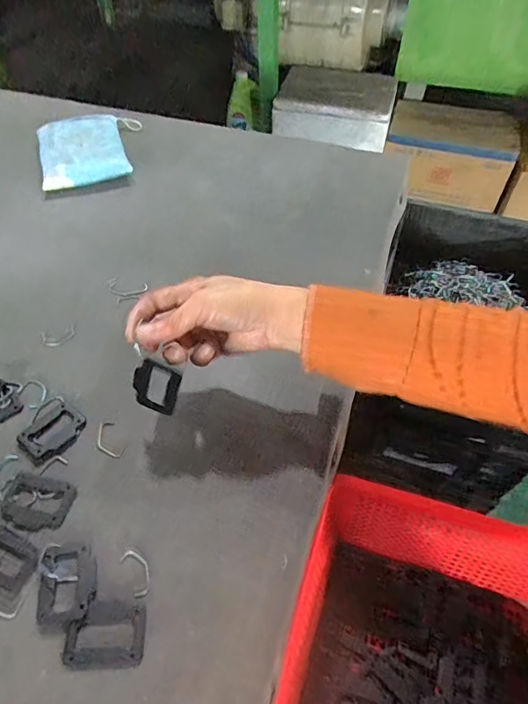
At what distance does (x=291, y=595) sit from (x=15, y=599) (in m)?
0.19

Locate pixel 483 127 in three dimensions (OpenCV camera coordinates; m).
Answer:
(0.770, -0.786, 1.607)

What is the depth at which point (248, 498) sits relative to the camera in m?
0.37

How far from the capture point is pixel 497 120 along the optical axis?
5.172 feet

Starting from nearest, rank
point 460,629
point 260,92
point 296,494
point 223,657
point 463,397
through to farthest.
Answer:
1. point 223,657
2. point 463,397
3. point 296,494
4. point 460,629
5. point 260,92

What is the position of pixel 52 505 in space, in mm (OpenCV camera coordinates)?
(-166, 121, 361)

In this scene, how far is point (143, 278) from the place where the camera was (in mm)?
519

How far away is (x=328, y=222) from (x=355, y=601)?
1.422ft

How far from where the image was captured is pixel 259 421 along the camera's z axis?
408mm

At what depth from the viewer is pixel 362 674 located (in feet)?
1.28

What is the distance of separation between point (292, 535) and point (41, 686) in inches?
7.32

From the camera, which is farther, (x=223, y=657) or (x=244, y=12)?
(x=244, y=12)

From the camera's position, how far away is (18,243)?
56.1 centimetres

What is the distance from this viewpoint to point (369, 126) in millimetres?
1473

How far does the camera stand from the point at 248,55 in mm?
1727

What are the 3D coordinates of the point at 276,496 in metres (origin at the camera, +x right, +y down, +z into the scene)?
(0.010, 0.116, 0.368)

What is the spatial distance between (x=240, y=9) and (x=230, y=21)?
0.11 meters

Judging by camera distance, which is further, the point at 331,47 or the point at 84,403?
the point at 331,47

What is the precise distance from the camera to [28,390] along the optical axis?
1.410ft

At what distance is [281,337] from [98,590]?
224 millimetres

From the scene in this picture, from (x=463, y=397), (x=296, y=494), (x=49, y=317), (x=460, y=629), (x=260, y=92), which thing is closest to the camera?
(x=463, y=397)

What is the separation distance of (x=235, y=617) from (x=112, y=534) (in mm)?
109
